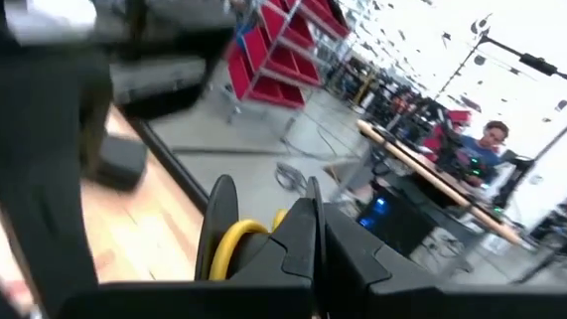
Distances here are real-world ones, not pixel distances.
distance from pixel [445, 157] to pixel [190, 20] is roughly 285 cm
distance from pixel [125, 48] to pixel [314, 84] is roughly 375 cm
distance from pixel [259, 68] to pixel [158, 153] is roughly 257 cm
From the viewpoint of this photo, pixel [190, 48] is 12 cm away.
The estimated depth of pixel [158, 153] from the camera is 54 cm.
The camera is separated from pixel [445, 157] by 261 cm.
